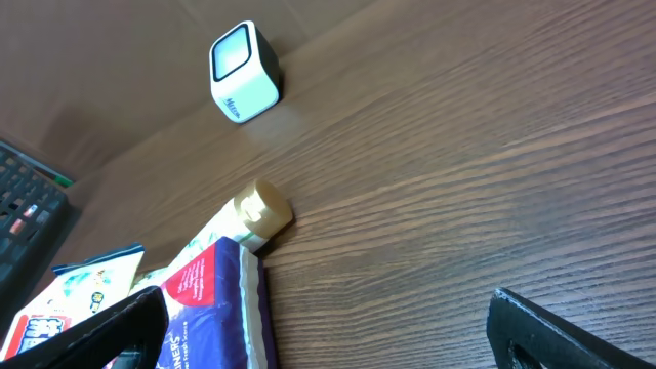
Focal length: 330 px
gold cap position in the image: 261,206
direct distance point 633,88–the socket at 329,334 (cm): not found
